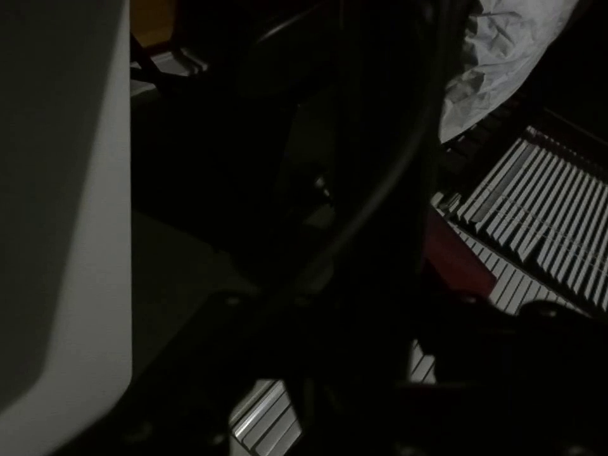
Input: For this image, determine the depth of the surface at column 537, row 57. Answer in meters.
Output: 1.154
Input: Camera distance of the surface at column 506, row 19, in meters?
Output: 0.982
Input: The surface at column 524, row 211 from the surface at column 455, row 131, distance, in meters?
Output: 0.247
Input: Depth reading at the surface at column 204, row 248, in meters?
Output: 0.912
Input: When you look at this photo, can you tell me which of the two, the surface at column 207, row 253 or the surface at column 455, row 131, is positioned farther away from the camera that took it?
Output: surface at column 455, row 131
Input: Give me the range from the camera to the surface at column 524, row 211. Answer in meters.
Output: 1.083
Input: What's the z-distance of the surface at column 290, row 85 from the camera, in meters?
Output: 0.566
